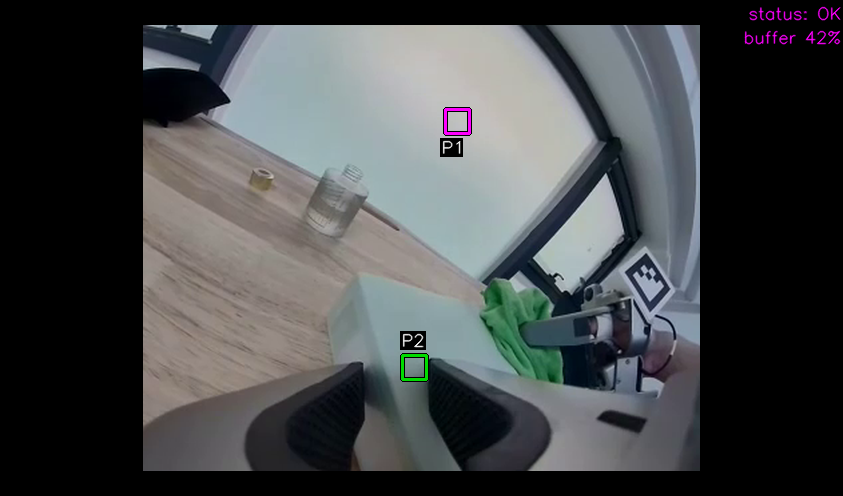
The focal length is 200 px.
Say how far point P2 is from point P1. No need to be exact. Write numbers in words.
Eighty-eight centimetres.
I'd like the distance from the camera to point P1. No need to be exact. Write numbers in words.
Seventy-five centimetres.
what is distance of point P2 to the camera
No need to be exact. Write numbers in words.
Ten centimetres.
